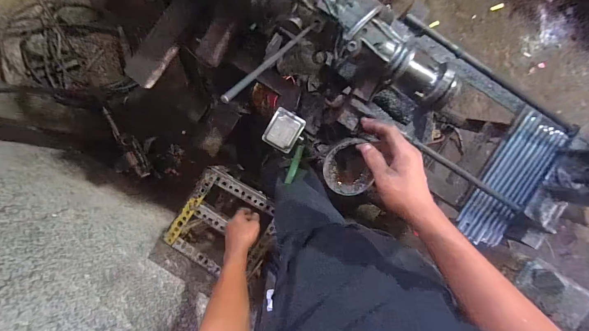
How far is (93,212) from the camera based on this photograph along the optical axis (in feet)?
2.956

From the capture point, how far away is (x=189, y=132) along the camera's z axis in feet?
4.156

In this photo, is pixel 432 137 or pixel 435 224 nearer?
pixel 435 224

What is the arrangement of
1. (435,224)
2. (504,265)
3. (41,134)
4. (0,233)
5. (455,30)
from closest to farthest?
(435,224), (0,233), (504,265), (41,134), (455,30)

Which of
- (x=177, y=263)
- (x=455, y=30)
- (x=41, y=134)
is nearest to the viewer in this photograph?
(x=177, y=263)

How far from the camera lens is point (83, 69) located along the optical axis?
4.005 ft

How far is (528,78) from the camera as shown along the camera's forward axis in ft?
4.348

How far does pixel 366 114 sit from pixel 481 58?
44.32 inches

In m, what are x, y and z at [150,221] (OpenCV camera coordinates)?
(-0.548, 0.213, 1.033)

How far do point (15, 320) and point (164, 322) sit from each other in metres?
0.275

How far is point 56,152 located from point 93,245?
603mm

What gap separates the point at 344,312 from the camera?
321mm

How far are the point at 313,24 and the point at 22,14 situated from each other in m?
1.329

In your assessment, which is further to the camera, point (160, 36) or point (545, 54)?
point (545, 54)

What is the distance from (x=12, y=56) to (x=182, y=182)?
849 mm

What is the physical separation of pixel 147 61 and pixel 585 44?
196.1cm

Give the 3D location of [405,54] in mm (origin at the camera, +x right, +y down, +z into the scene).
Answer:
(202, -201, 494)

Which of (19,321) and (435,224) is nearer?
(435,224)

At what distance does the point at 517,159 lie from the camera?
63.1 centimetres

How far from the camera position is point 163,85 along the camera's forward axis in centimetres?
116.9

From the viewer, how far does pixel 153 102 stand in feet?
3.848

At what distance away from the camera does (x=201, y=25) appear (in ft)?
2.102

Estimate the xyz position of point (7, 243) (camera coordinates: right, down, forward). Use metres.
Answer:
(-0.653, 0.178, 0.617)
